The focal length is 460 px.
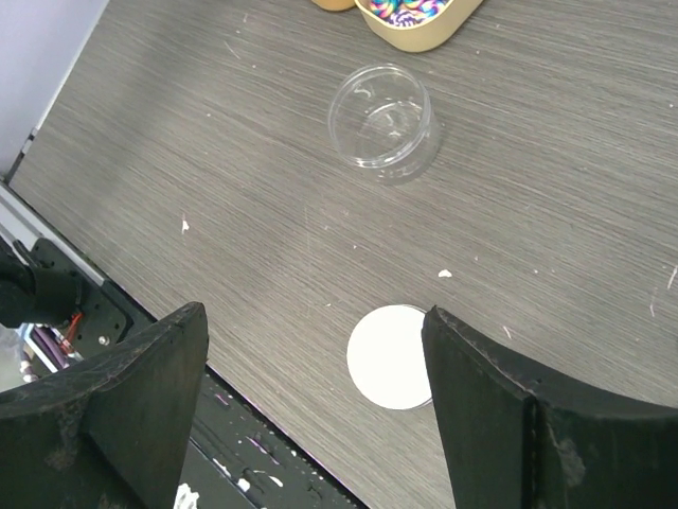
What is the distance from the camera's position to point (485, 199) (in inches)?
14.82

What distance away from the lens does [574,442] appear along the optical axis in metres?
0.061

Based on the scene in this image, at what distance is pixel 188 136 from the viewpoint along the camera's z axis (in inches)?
20.22

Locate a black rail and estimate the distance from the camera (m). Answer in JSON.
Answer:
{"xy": [229, 424], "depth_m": 0.421}

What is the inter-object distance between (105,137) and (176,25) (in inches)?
6.45

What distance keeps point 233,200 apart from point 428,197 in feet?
0.659

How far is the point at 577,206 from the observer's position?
350 millimetres

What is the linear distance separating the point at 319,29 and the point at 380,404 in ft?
1.222

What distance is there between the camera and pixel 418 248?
389mm

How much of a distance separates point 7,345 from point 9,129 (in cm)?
33.3

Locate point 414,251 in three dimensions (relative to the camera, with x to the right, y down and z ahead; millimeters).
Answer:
(64, -2, 390)

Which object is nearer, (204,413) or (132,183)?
(204,413)

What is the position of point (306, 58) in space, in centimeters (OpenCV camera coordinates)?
(-3.3, -20.1, 47.2)

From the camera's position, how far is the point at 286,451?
1.299 feet

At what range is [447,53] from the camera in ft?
1.359

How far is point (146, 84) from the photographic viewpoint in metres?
0.557

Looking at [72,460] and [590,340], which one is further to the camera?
[590,340]

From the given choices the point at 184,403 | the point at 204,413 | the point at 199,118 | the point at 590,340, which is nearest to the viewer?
the point at 184,403
